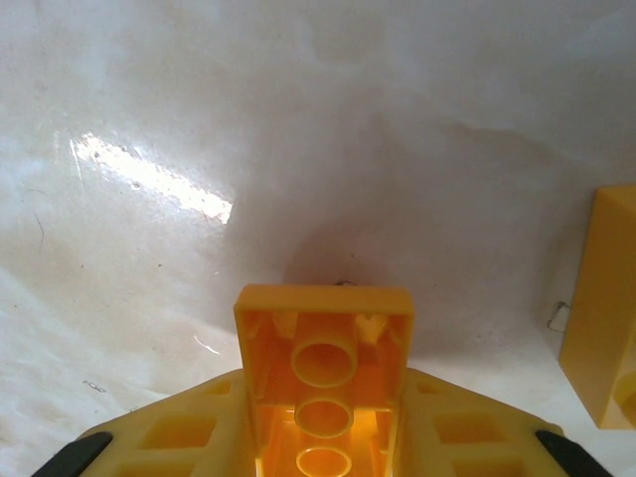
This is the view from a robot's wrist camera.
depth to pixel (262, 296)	7.4 centimeters.
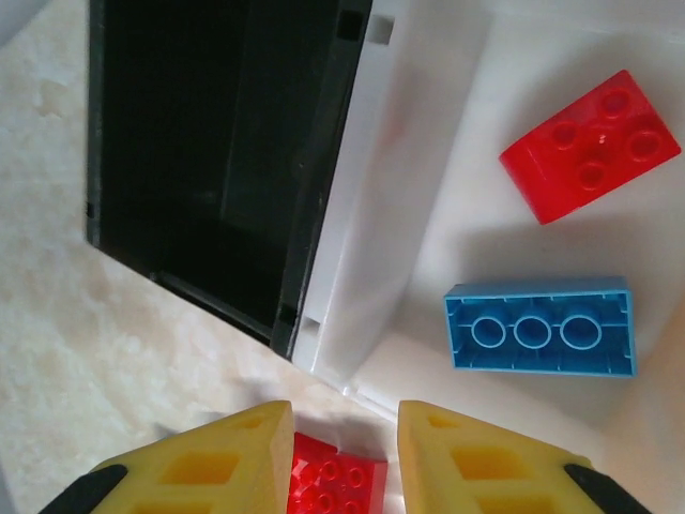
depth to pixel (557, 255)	17.0 centimeters.
